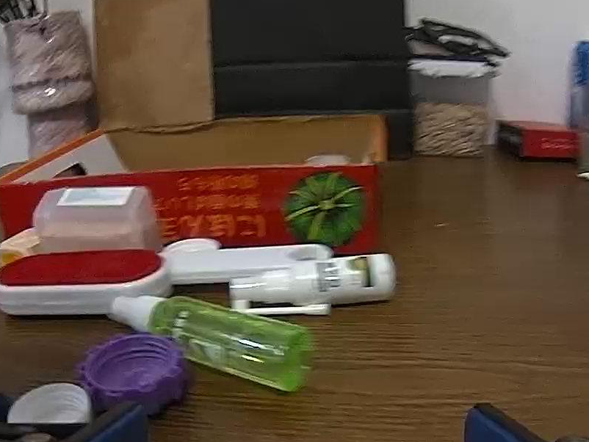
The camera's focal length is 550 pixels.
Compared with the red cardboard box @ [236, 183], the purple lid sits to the left in the photo.
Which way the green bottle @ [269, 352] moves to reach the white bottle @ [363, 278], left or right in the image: right.
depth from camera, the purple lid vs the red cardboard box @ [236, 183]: closer
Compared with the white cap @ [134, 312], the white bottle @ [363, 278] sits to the right in the photo.
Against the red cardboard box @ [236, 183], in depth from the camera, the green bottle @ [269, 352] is closer.
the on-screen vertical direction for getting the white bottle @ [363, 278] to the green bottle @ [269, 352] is down
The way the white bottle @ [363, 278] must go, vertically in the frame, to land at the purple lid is down.
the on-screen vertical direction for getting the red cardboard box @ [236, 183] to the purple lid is down
